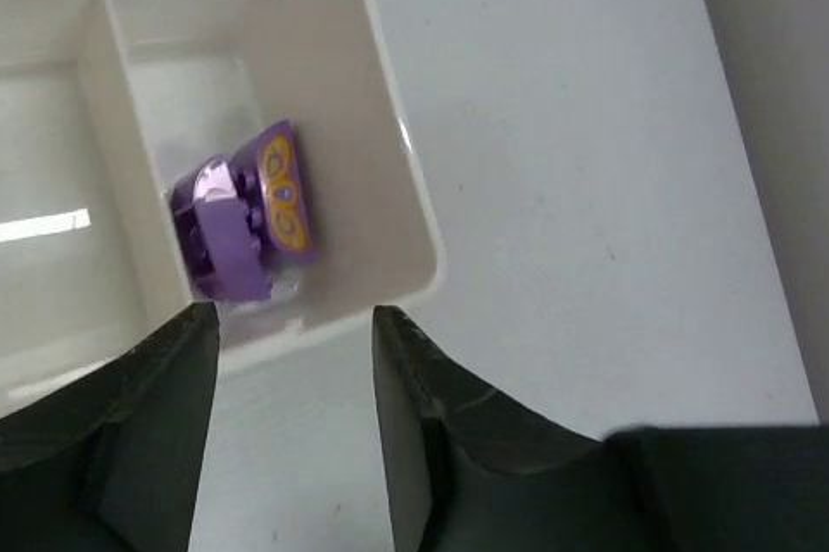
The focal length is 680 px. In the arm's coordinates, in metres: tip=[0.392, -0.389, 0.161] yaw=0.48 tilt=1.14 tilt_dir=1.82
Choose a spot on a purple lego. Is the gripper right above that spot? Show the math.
Purple lego: pixel (240, 209)
Going straight down, the gripper lands at: (149, 348)
Gap right in the picture ≈ 0.027 m
Gap up in the picture ≈ 0.056 m
Picture right, in the arm's axes = (cos(yaw), sin(yaw)) = (cos(0.48), sin(0.48)) = (0.887, 0.462)
Picture up, in the arm's axes = (-sin(yaw), cos(yaw)) = (-0.462, 0.887)
Move = gap right × picture right + gap up × picture up = 0.027 × (0.887, 0.462) + 0.056 × (-0.462, 0.887) = (-0.002, 0.062) m
Target = tip + move = (0.392, -0.389) + (-0.002, 0.062) = (0.390, -0.327) m
Distance to move = √((-0.002)² + 0.062²) = 0.062 m
Lined up (within 0.02 m)? 0.062 ≥ 0.02, so no
